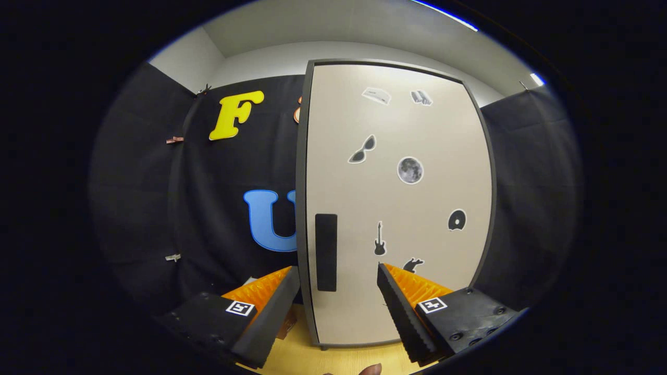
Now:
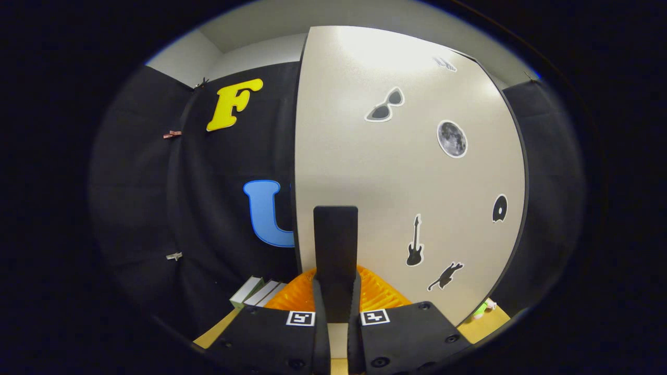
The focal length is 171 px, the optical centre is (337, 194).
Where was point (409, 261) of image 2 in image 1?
[376, 252]
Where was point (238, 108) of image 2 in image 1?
[240, 120]
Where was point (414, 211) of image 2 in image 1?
[381, 221]
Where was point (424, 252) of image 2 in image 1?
[386, 246]
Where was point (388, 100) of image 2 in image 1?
[365, 146]
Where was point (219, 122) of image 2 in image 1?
[221, 132]
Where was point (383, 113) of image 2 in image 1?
[360, 157]
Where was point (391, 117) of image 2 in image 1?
[365, 159]
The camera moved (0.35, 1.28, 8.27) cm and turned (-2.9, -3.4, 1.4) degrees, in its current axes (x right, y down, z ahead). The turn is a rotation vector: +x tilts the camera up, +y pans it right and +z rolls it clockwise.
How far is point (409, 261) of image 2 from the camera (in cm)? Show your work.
Match in image 1: (376, 252)
Lens distortion: too large to triangulate
Depth ≈ 15.5 cm
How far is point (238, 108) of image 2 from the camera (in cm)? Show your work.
Match in image 1: (240, 120)
Lens distortion: too large to triangulate
Depth ≈ 57.2 cm
